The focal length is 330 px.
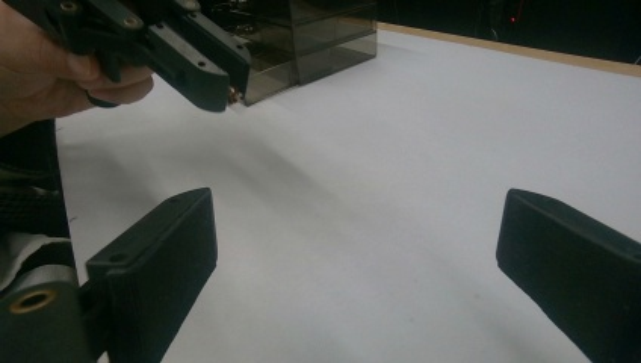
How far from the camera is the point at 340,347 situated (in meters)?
0.15

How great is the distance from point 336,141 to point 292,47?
15.3 cm

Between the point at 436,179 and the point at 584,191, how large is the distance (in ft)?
0.31

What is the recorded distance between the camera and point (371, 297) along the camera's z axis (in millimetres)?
170

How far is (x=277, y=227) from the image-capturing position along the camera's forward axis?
0.22m

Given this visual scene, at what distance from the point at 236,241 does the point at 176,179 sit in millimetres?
98

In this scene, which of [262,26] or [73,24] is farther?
[262,26]

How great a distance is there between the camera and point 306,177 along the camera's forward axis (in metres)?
0.26

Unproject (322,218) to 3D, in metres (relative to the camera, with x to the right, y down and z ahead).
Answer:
(0.002, 0.025, 0.219)

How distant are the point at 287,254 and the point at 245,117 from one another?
0.20 m

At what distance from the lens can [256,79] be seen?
0.37 m

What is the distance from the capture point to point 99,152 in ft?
1.04

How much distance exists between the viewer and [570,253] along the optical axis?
72mm

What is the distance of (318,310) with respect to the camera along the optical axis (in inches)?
6.55

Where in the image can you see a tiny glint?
(235, 94)

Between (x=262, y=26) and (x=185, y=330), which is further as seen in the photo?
(x=262, y=26)

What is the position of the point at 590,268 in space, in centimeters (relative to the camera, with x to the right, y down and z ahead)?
(5.6, 1.8, 6.8)

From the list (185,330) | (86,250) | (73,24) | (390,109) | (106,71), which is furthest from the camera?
(390,109)
